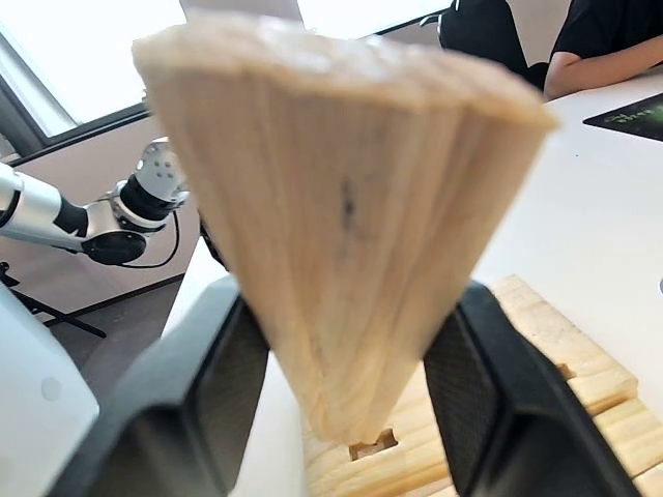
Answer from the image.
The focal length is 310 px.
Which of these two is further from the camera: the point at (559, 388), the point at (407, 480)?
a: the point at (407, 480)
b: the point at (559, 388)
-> a
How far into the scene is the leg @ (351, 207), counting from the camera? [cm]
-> 5 cm
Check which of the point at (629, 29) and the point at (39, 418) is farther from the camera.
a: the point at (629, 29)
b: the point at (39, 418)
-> a
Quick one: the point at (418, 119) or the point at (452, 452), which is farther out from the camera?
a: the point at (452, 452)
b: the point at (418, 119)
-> a
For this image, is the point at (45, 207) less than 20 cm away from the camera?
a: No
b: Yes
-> a
